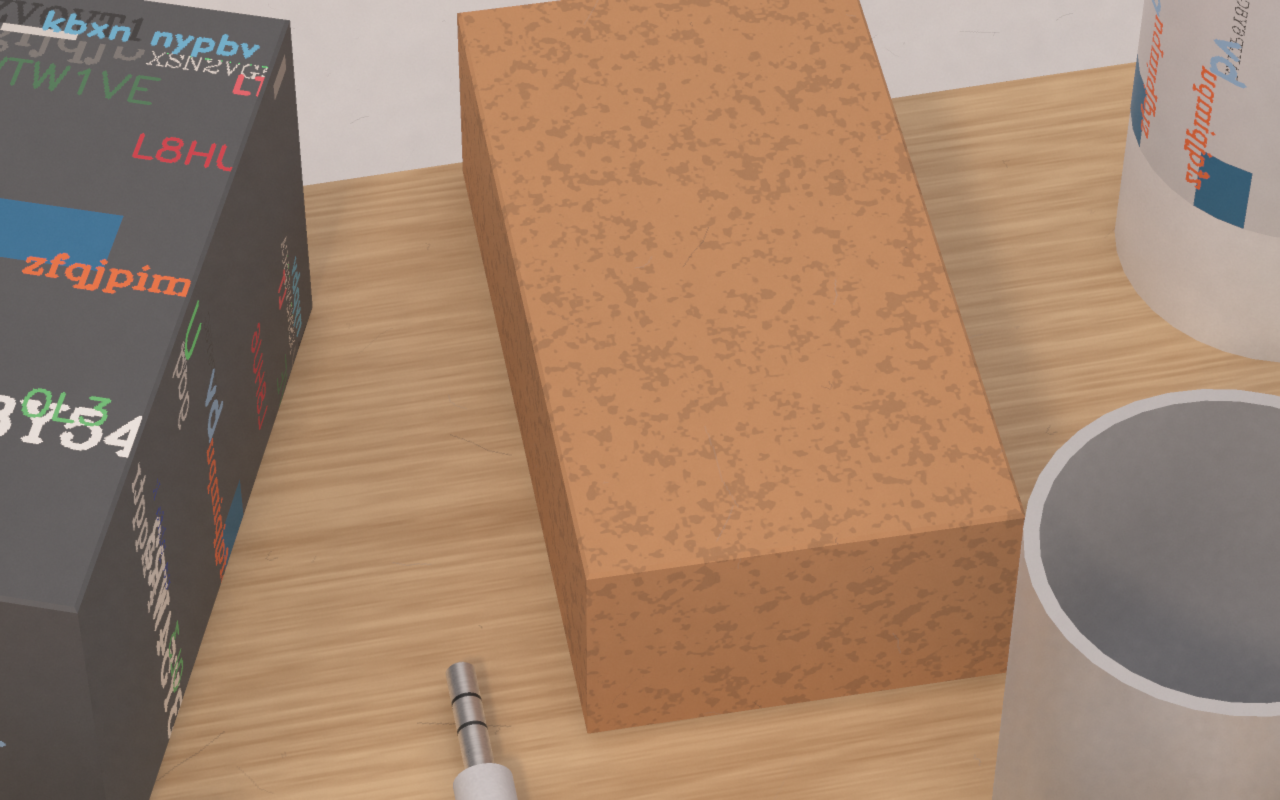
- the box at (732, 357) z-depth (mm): 873
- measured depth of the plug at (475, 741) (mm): 860
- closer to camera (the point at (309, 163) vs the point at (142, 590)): point at (142, 590)
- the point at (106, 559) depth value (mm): 795
